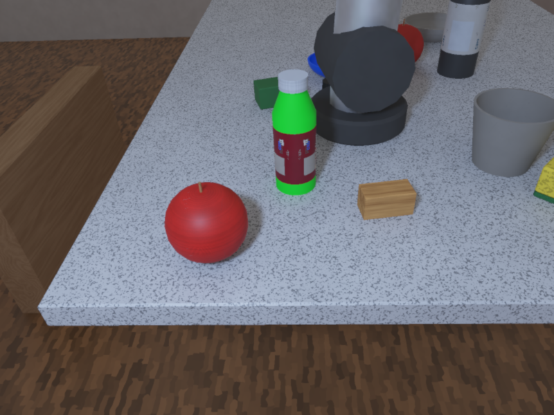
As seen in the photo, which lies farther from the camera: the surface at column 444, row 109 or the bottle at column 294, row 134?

the surface at column 444, row 109

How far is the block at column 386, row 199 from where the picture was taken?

about 45.3 cm

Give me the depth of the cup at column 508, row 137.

about 47.9 cm

